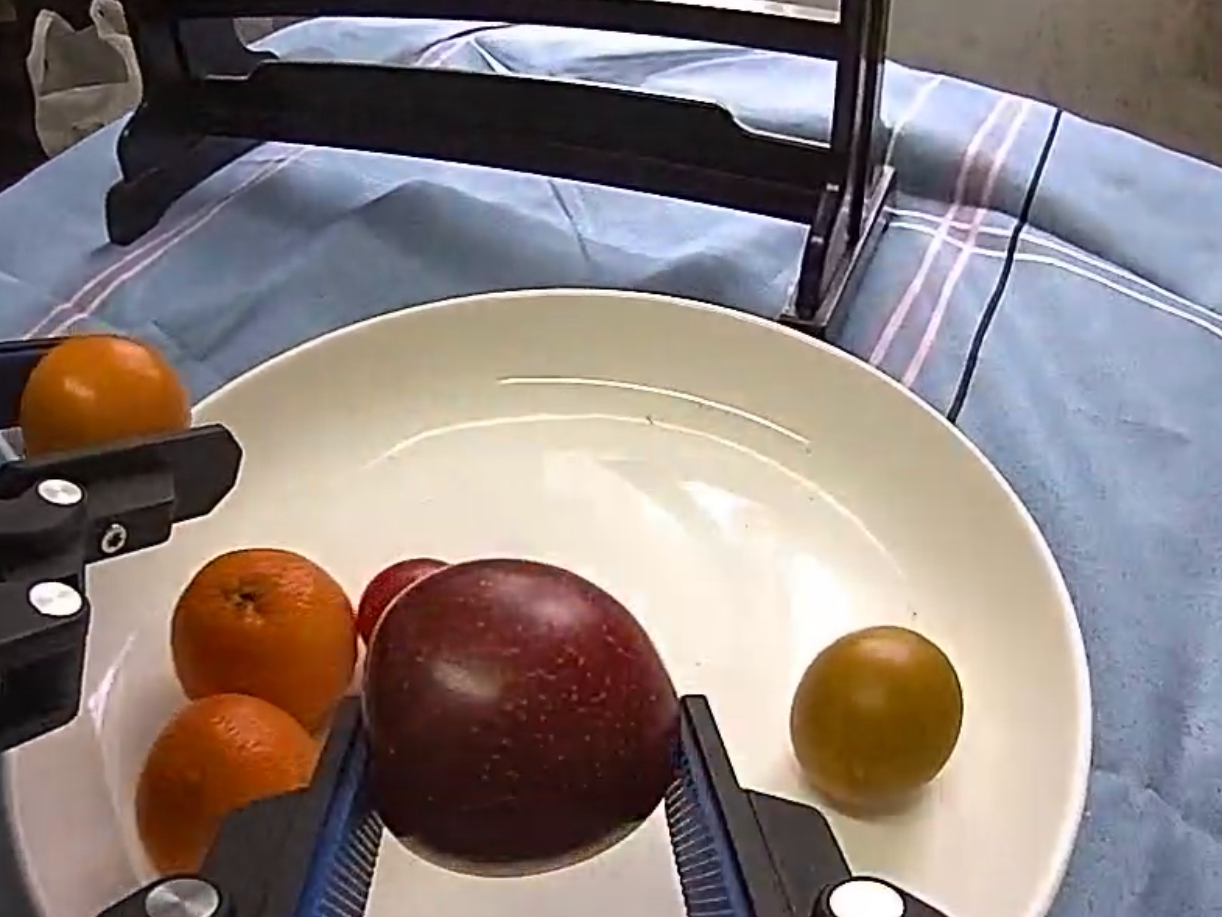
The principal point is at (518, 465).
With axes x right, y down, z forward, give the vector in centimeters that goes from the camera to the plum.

(-0.1, 2.5, 9.9)

